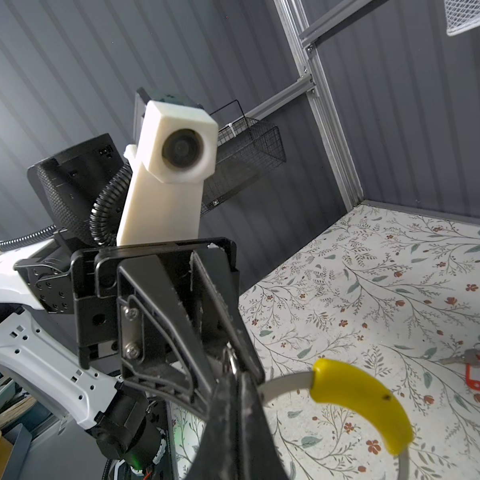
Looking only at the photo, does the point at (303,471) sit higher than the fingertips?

No.

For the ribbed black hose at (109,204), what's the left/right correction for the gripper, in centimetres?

9 centimetres left.

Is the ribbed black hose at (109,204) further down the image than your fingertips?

No.

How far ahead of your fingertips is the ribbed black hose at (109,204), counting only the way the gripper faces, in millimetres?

125 millimetres.

